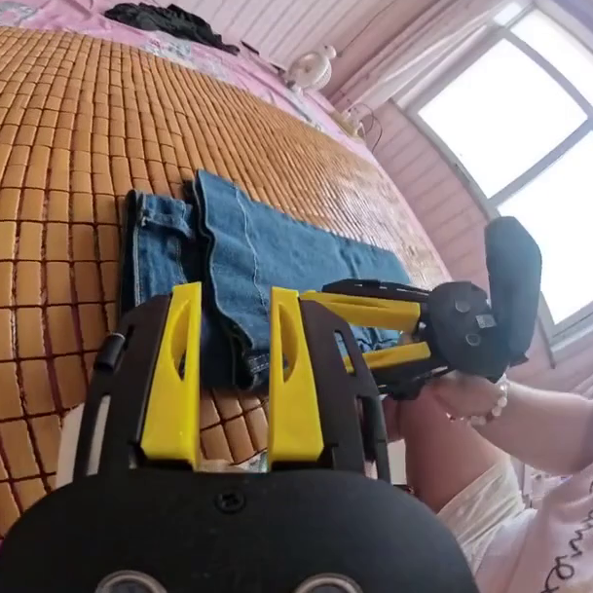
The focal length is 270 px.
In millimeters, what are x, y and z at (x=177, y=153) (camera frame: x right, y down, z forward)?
(-185, -235, 381)

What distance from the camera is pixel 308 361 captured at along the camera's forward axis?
0.088m

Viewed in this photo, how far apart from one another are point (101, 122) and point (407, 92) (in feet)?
8.878

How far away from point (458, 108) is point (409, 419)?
2.670 metres

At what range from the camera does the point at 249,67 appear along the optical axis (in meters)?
1.030

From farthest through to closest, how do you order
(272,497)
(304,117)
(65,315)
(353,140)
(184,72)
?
(353,140) → (304,117) → (184,72) → (65,315) → (272,497)

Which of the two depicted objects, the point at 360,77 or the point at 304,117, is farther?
the point at 360,77

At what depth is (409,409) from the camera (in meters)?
0.583

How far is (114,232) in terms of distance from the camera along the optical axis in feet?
0.807

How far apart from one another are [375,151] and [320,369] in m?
2.616

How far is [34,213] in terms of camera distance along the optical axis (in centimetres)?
18.3

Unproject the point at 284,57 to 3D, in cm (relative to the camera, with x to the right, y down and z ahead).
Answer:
(0.6, -189.3, 171.0)

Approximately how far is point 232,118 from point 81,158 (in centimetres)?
45.6

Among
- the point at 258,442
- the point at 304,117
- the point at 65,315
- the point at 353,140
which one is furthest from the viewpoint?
the point at 353,140

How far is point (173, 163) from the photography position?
0.364m

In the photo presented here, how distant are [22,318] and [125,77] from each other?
1.804 ft

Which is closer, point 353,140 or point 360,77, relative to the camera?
point 353,140

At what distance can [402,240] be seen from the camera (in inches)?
42.45

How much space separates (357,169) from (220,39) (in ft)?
3.123

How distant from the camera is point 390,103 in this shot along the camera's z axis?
83.36 inches

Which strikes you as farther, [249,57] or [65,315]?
[249,57]

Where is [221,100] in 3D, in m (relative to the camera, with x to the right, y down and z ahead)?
(-0.181, -0.531, 0.612)

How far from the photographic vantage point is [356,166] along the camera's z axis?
3.978ft
